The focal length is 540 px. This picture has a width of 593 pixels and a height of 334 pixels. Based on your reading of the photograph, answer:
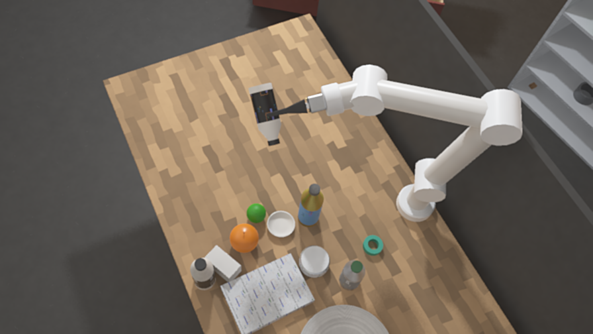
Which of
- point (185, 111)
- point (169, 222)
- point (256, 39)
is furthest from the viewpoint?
point (256, 39)

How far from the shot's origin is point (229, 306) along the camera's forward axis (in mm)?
1414

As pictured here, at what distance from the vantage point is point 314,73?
5.983 ft

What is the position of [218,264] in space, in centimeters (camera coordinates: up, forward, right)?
(-26.2, 143.9, -20.9)

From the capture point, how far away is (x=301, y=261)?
147.5 cm

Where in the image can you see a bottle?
(352, 275)

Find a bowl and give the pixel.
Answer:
[280, 223]

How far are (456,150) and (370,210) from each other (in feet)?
1.283

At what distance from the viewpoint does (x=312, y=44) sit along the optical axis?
1883mm

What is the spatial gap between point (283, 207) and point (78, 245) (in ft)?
3.242

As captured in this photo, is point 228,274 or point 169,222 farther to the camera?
point 169,222

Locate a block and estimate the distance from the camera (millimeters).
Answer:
(224, 264), 1441 millimeters

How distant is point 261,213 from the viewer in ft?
4.971

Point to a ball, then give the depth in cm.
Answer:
[256,213], 151.1 cm

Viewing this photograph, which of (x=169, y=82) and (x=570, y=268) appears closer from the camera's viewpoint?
(x=570, y=268)

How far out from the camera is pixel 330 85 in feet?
4.249

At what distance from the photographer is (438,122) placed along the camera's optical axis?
1.503m

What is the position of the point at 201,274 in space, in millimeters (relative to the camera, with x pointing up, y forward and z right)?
(-271, 1358, -240)

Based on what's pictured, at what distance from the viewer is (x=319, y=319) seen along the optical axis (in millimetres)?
1421

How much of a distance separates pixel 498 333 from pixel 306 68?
1.010m

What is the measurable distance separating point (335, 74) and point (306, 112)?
601 mm
